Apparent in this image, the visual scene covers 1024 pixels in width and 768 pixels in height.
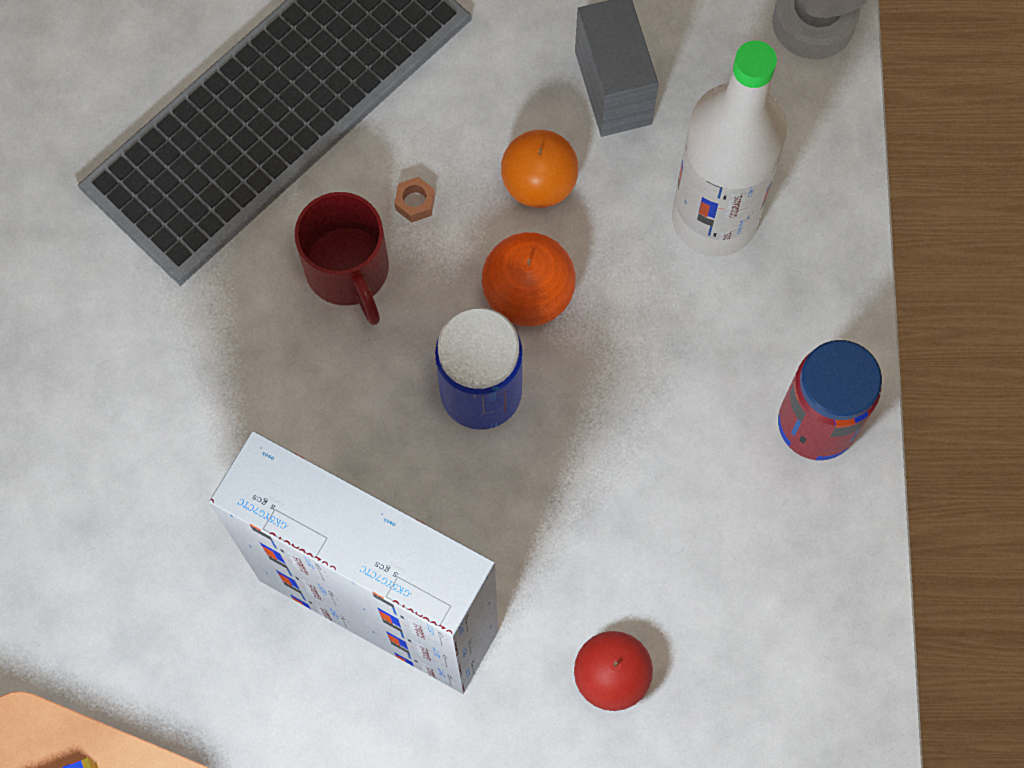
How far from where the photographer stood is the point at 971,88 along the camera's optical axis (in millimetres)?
2669

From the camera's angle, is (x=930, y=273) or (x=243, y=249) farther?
(x=930, y=273)

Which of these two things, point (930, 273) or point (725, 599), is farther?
point (930, 273)

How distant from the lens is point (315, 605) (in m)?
1.539

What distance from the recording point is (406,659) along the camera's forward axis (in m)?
1.547

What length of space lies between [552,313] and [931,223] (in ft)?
3.755

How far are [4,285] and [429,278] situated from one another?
36.8 centimetres

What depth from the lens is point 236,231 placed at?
1.672m

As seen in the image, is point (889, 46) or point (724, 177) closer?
point (724, 177)

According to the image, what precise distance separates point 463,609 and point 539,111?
1.884ft

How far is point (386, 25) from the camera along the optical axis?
5.655 ft

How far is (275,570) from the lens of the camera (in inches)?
57.91

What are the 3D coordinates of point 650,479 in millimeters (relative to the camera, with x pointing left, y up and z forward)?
(-116, -80, 1614)

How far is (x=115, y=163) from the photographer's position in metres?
1.681

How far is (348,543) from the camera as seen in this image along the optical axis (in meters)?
1.315

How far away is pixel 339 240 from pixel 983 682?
3.841 feet

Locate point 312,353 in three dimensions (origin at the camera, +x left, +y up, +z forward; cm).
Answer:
(17.1, 2.6, 164.7)
